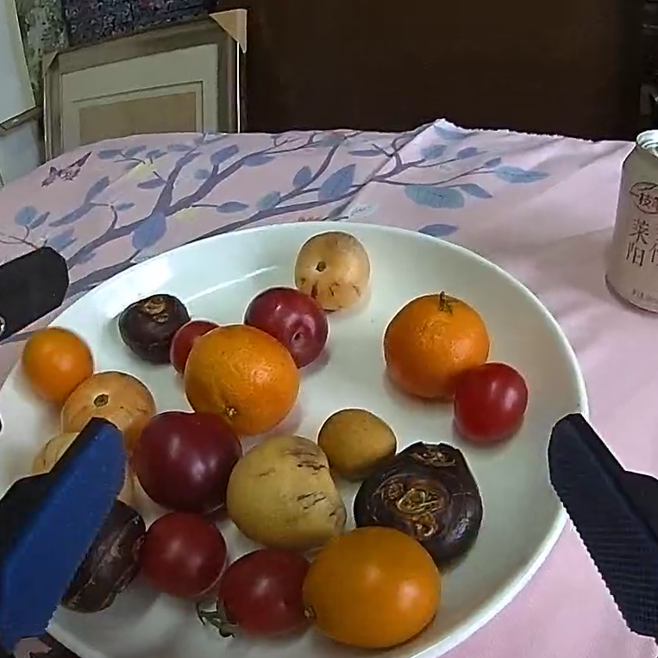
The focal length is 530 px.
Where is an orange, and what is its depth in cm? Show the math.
Position in the image: (241, 375)
Endpoints: (191, 350), (293, 406)
Size in the image = sqrt((293 - 191)^2 + (406 - 350)^2) = 116 px
Real size: about 4.6 cm
Distance = focal length * real size / size in the image = 530 * 4.6 / 116 = 21.0 cm
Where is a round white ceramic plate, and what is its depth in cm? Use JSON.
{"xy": [151, 640], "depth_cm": 13.5}
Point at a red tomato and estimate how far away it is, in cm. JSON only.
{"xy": [491, 394], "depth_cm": 19.2}
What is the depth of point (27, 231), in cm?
43.6
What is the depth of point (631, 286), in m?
0.26
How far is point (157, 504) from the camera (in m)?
0.18
